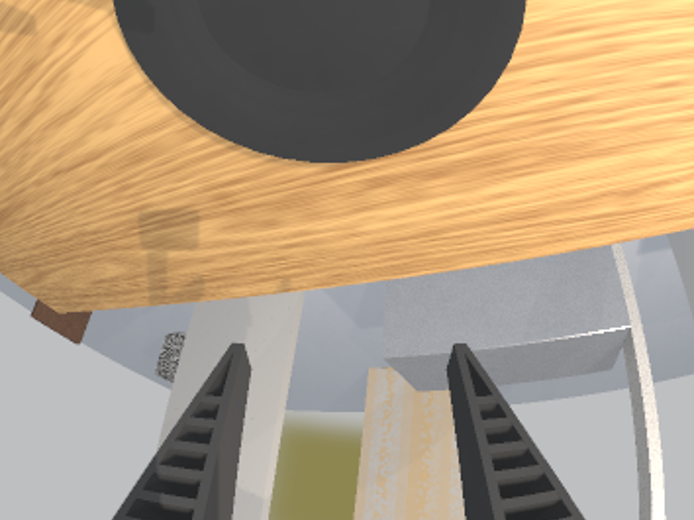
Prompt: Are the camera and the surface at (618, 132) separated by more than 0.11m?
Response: yes

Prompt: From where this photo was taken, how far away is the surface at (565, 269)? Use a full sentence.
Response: The distance from the camera to the surface at (565, 269) is 1.244m.

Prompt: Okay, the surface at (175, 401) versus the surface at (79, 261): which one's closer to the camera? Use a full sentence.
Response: Between the surface at (175, 401) and the surface at (79, 261), the lens is nearest to the surface at (79, 261).

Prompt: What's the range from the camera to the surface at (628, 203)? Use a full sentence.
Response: The surface at (628, 203) has a depth from the camera of 0.291m.

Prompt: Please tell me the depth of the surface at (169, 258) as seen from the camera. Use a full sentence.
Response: The camera sees the surface at (169, 258) at a depth of 0.443m.

